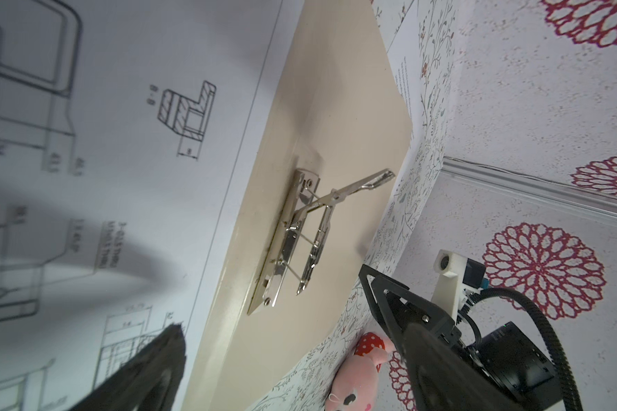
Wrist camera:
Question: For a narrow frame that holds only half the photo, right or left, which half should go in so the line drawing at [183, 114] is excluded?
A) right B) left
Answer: A) right

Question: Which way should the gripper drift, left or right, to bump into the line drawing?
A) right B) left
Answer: B) left

